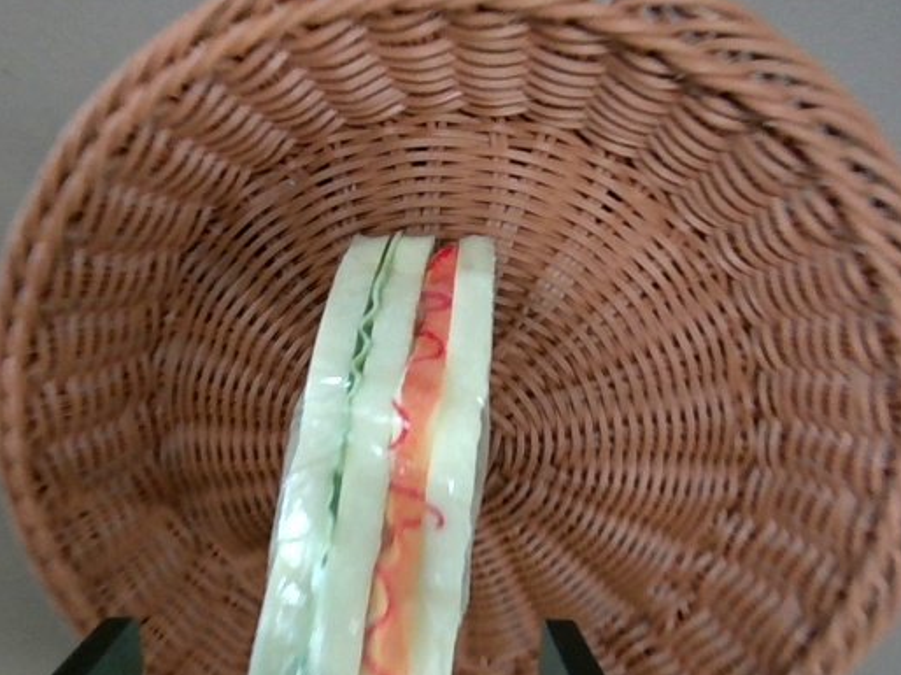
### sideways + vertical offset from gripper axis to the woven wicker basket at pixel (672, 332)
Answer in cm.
Right: 10.7 cm; up: 6.7 cm

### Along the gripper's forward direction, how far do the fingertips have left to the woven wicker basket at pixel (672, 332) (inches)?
About 3.1 in

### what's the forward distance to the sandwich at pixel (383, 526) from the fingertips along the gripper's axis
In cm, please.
About 1.0 cm

